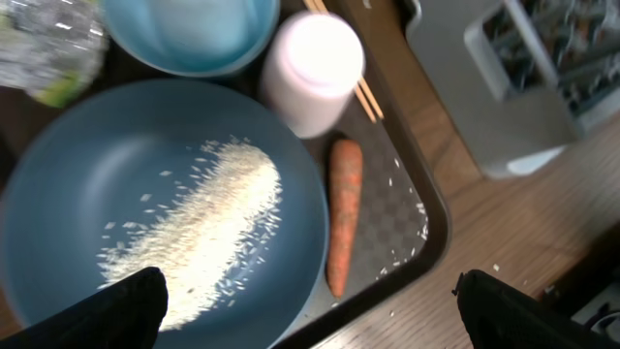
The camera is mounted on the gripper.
How far is the light-blue cup beyond where the jaws currently end, along the gripper axis? Reply in plain English. Along where the gripper points, the separation between its tips and the light-blue cup is 20.8 cm.
Is the blue bowl at <119, 140> less than 52 cm from the gripper's fingertips? Yes.
Determine if the end effector, advanced 30 cm along its pointing direction, would still be short of the carrot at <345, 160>. No.
Is the carrot right of the gripper or left of it? Reply in plain English. To center on the carrot, the arm must translate right.
How far do I need to slide sideways to line up with the light-blue cup? Reply in plain English. The horizontal offset in the image from the tool tip to the light-blue cup is 9.4 cm to the left.
